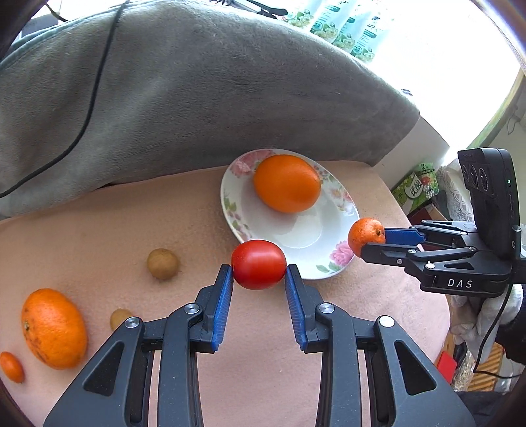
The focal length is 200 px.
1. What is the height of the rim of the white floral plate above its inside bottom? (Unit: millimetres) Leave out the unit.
25
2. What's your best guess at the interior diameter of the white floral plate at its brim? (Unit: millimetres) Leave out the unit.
165
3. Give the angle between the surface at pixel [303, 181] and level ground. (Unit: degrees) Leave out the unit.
34
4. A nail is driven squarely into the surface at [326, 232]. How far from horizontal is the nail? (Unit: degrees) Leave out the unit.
65
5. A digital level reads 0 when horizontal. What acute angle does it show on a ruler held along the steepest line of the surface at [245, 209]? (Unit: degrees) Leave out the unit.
26
